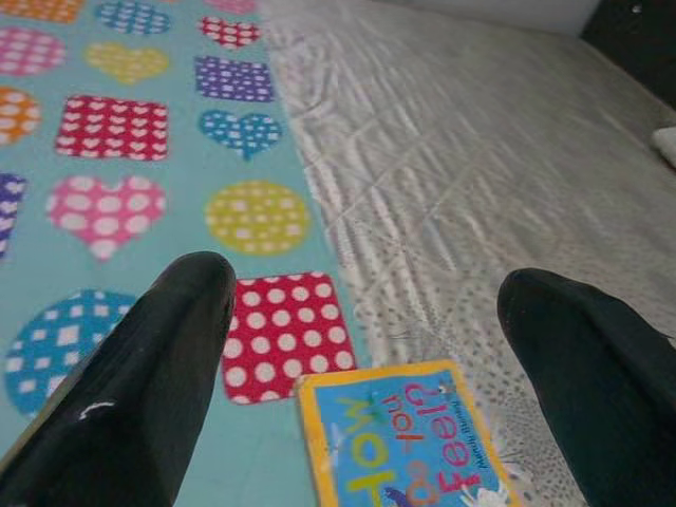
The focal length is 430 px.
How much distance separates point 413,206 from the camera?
656mm

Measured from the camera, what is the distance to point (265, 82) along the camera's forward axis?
2.592 feet

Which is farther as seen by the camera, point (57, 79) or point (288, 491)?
point (57, 79)

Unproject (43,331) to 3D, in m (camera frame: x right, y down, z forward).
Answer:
(-0.275, 0.070, 0.397)

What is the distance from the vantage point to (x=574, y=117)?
1073mm

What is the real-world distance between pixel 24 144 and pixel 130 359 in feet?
2.050

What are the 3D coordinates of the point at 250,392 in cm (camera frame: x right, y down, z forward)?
(-8.5, 12.9, 40.4)

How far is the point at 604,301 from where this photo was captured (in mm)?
77

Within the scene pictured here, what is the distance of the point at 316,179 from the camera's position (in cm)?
64.2

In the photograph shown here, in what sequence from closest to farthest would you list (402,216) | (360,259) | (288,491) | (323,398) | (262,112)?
(288,491) → (323,398) → (360,259) → (402,216) → (262,112)

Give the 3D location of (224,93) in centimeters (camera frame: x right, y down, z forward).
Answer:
(-20.0, -27.5, 73.3)

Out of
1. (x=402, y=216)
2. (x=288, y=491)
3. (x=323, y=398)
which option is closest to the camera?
(x=288, y=491)

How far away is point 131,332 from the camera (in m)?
0.067

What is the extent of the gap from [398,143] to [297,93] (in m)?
0.211

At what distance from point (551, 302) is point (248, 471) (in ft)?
1.126

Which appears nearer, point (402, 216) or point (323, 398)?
point (323, 398)

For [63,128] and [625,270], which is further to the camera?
[625,270]

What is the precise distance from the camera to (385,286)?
536 millimetres

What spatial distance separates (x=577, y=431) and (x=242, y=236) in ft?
1.603

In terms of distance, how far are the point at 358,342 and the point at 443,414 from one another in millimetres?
113

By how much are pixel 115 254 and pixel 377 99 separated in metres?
0.587

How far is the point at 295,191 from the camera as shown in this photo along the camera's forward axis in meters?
0.612

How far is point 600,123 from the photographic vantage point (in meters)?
1.104
